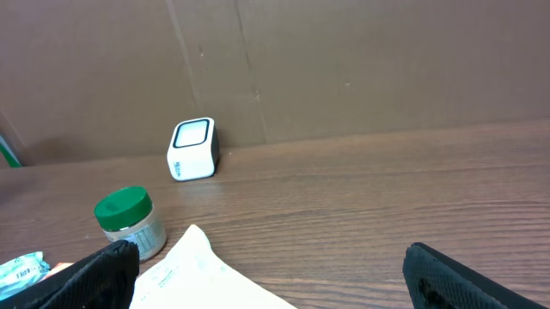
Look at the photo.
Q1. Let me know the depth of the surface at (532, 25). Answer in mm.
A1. 475 mm.

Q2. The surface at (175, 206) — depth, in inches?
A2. 19.1 in.

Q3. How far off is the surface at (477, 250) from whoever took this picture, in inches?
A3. 11.7 in.

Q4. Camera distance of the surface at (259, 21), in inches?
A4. 21.7 in.

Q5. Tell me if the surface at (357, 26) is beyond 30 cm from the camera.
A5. Yes.

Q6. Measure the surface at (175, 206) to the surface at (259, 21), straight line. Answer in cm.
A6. 38.9 cm.

